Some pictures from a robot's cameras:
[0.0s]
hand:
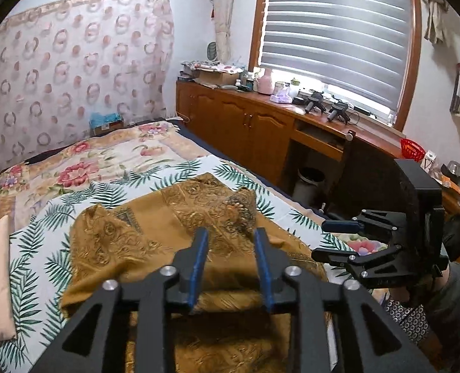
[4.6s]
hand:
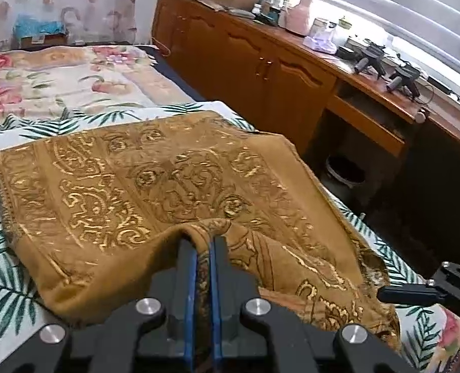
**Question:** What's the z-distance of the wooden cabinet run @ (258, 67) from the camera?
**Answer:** 149.7 cm.

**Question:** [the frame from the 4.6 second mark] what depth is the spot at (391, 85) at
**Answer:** 119.0 cm.

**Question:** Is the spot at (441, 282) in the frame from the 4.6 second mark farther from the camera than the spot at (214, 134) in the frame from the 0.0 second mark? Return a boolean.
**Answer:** False

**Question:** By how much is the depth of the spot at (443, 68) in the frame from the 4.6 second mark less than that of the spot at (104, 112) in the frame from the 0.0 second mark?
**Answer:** 35.6 cm.

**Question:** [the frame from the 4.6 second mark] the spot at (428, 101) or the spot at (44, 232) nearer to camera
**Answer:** The spot at (44, 232).

